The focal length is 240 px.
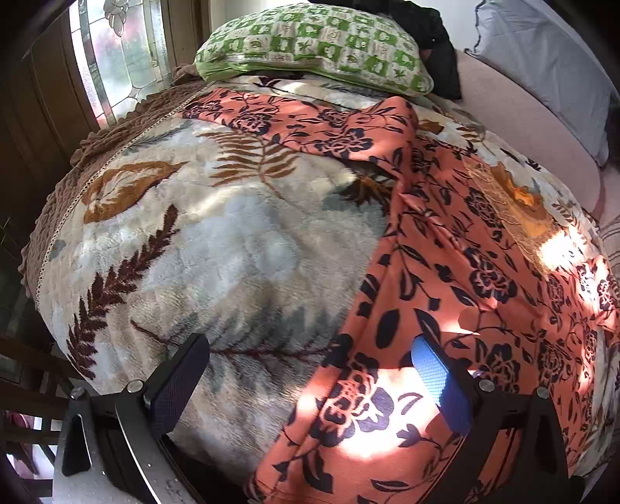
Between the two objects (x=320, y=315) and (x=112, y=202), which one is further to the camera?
(x=112, y=202)

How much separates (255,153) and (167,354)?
237mm

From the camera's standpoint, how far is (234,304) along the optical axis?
0.16 m

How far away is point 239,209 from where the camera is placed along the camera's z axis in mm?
194

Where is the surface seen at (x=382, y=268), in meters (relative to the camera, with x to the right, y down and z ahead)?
(0.059, 0.002, 0.185)

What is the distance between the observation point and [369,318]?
16.7 cm

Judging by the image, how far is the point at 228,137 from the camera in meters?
0.28

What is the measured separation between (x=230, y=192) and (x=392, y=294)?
0.17 metres

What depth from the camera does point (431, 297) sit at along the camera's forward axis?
179 millimetres

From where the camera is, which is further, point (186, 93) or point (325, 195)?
point (186, 93)

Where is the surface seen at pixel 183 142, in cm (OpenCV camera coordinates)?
(-17.9, -17.7, 27.1)

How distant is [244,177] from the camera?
221 millimetres

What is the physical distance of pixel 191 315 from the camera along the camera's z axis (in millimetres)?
161

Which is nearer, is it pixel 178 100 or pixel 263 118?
pixel 263 118

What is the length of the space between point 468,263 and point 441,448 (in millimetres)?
174

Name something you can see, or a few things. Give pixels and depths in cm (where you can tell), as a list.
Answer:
- window (116, 50)
- pink bolster (519, 128)
- green-and-white pillow (318, 47)
- grey pillow (550, 70)
- leaf-patterned fleece blanket (217, 240): 18.7 cm

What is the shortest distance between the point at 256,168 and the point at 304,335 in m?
0.19

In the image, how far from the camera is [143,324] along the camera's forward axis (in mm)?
152
